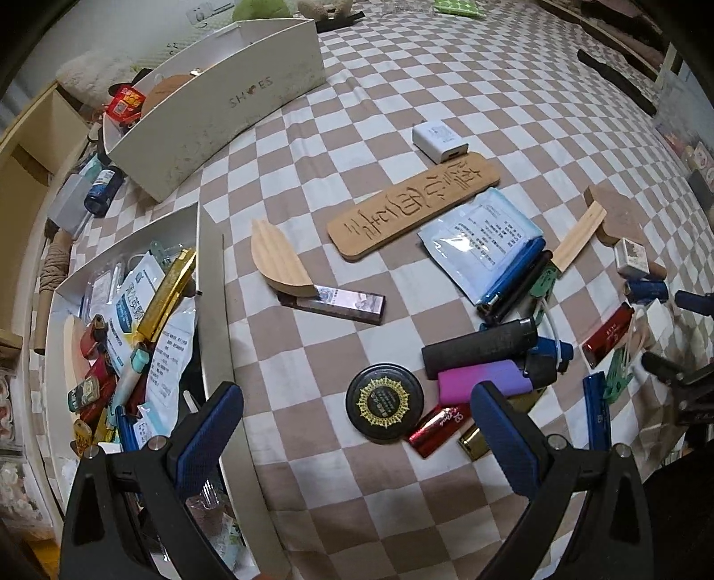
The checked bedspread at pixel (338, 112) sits 273 mm from the camera.
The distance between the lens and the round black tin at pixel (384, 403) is 158 mm.
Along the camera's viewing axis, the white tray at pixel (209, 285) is 184 mm out.
